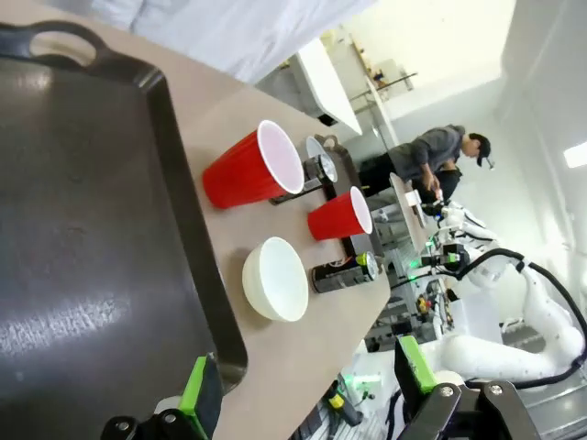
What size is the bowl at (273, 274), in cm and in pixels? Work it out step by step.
Real span ≈ 10.7 cm
Edges: (275, 236), (275, 319)
Span in pixels = 319 - 236 = 83 px
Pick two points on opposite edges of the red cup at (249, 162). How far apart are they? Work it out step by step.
Real span ≈ 7.9 cm
Edges: (244, 137), (258, 201)
Span in pixels = sqrt((258 - 244)^2 + (201 - 137)^2) = 66 px
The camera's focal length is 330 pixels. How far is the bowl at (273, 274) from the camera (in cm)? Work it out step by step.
Distance = focal length * real span / span in pixels = 330 * 10.7 / 83 = 42.5 cm
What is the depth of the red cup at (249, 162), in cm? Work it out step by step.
Distance = focal length * real span / span in pixels = 330 * 7.9 / 66 = 39.5 cm
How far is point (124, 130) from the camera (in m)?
0.326
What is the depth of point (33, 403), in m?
0.164
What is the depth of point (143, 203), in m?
0.328
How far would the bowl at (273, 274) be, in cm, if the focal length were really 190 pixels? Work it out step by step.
Distance = focal length * real span / span in pixels = 190 * 10.7 / 83 = 24.5 cm
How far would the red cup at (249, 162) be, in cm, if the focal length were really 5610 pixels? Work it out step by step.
Distance = focal length * real span / span in pixels = 5610 * 7.9 / 66 = 671.5 cm
